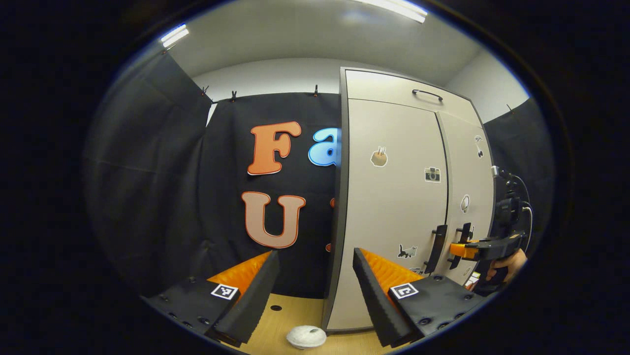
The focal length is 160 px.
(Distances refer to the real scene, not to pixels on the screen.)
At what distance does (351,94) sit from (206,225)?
2.872ft

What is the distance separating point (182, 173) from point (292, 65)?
1.751 metres

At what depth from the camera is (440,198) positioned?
283mm

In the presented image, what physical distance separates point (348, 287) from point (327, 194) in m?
0.475

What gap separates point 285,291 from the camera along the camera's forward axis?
26.11 inches

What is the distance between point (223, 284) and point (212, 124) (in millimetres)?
954

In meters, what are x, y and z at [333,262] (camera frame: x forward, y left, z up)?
(0.288, -0.040, -0.196)

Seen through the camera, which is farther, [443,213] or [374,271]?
[443,213]

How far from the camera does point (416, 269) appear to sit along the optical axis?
0.264 m

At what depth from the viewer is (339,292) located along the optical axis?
0.277 m

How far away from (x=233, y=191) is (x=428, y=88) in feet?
3.193

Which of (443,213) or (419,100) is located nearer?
(443,213)

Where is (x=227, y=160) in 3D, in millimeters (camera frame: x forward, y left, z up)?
(725, 454, 112)

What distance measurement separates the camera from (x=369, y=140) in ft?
1.051

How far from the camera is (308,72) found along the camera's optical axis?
132.7cm

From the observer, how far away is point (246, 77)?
1.344m

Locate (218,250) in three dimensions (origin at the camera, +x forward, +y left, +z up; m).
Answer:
(0.639, 0.510, -0.423)

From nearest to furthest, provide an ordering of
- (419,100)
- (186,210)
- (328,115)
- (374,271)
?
1. (374,271)
2. (419,100)
3. (186,210)
4. (328,115)

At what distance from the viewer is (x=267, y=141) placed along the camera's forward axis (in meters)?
0.746

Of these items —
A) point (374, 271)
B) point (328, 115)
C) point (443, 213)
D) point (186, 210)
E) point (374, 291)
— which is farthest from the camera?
point (328, 115)

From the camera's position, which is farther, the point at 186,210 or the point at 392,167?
the point at 186,210

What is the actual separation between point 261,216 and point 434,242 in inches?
27.17

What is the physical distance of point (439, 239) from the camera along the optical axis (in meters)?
0.237
